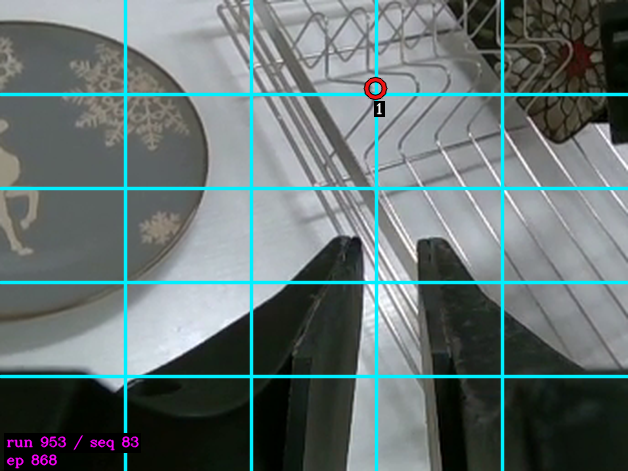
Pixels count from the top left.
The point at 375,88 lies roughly 422 millimeters from the fingertips.
